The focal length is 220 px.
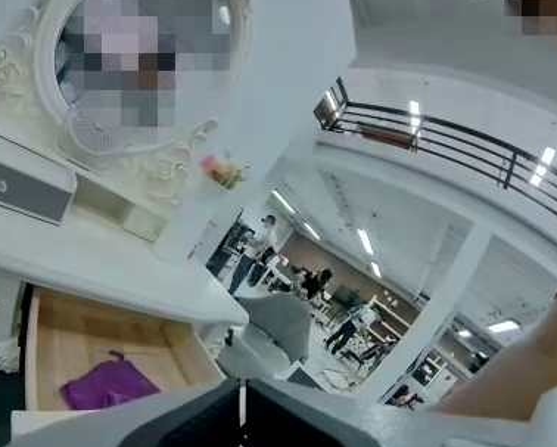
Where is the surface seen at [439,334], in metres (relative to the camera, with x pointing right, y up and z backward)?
(1.633, -0.989, -1.818)

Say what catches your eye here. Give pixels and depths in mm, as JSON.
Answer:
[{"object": "open drawer", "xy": [43, 341], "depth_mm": 195}, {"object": "cloth", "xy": [105, 382], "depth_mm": 215}]

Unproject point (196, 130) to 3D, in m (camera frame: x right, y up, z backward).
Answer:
(-0.246, 0.301, -0.666)

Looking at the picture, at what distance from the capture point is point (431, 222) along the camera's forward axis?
304.5cm

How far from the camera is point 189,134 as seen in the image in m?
0.654

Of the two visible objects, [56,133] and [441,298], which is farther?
[441,298]

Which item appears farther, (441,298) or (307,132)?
(307,132)

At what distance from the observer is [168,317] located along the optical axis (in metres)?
0.342

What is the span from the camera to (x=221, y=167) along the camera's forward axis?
1.694ft

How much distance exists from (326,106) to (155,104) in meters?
3.625

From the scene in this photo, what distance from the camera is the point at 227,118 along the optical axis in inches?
28.71

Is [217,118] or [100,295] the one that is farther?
[217,118]

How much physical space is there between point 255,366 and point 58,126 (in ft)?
3.958

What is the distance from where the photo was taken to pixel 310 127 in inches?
135.82

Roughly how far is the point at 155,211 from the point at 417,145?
3645 mm

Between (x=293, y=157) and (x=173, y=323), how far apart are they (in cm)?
351.5

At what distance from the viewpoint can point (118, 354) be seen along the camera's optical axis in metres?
0.291

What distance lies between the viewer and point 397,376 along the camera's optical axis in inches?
68.06
